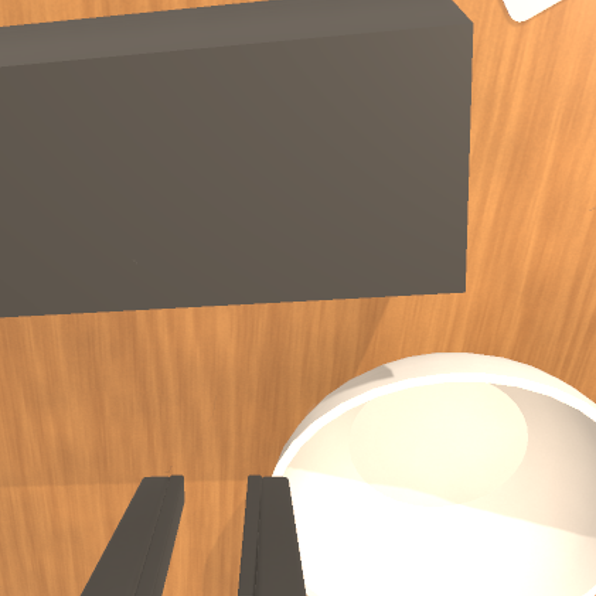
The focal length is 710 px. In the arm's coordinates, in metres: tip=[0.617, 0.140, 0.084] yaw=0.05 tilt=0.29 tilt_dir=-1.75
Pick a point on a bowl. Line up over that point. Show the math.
Bowl: pixel (462, 494)
Spot straight below the gripper: (254, 290)
Error right in the picture ≈ 0.068 m
Error up in the picture ≈ -0.114 m
Picture right, in the arm's axes = (cos(yaw), sin(yaw)) = (cos(0.05), sin(0.05)) = (0.999, 0.050)
Picture up, in the arm's axes = (-sin(yaw), cos(yaw)) = (-0.050, 0.999)
Move = error right * picture right + error up * picture up = 0.068 * (0.999, 0.050) + (-0.114) * (-0.050, 0.999) = (0.074, -0.110) m
Goal = tip + move = (0.617, 0.140) + (0.074, -0.110) = (0.691, 0.030) m
Distance to move = sqrt(0.074^2 + (-0.110)^2) = 0.133 m
Lined up before the move (within 0.02 m)? 0.133 >= 0.02, so no
